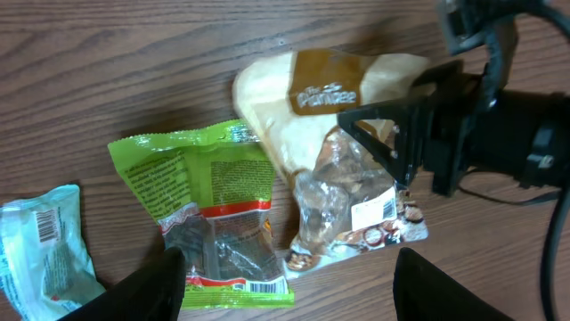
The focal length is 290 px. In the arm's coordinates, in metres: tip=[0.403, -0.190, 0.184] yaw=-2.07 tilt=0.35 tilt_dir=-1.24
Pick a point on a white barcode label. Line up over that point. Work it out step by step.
White barcode label: pixel (375, 210)
Going straight down, the gripper lands at: (240, 163)
Offset right in the picture ≈ 0.128 m
Offset up in the picture ≈ -0.051 m
Picture right, in the arm's axes = (cos(yaw), sin(yaw)) = (cos(-2.07), sin(-2.07)) = (-0.479, -0.878)
Picture up, in the arm's axes = (-sin(yaw), cos(yaw)) = (0.878, -0.479)
Move = offset right * picture right + offset up * picture up = 0.128 * (-0.479, -0.878) + (-0.051) * (0.878, -0.479) = (-0.106, -0.088) m
Target = tip + move = (0.403, -0.190) + (-0.106, -0.088) = (0.297, -0.278) m
Distance to move = sqrt((-0.106)^2 + (-0.088)^2) = 0.138 m
Already lined up (within 0.02 m)? 0.138 >= 0.02, so no
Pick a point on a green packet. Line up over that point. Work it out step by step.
Green packet: pixel (197, 173)
Going straight down, the gripper lands at: (240, 163)
Offset right in the picture ≈ -0.036 m
Offset up in the picture ≈ -0.007 m
Picture right, in the arm's axes = (cos(yaw), sin(yaw)) = (cos(-2.07), sin(-2.07)) = (-0.479, -0.878)
Picture up, in the arm's axes = (-sin(yaw), cos(yaw)) = (0.878, -0.479)
Move = offset right * picture right + offset up * picture up = -0.036 * (-0.479, -0.878) + (-0.007) * (0.878, -0.479) = (0.011, 0.035) m
Target = tip + move = (0.403, -0.190) + (0.011, 0.035) = (0.414, -0.155) m
Distance to move = sqrt(0.011^2 + 0.035^2) = 0.037 m
Already lined up (within 0.02 m)? 0.037 >= 0.02, so no
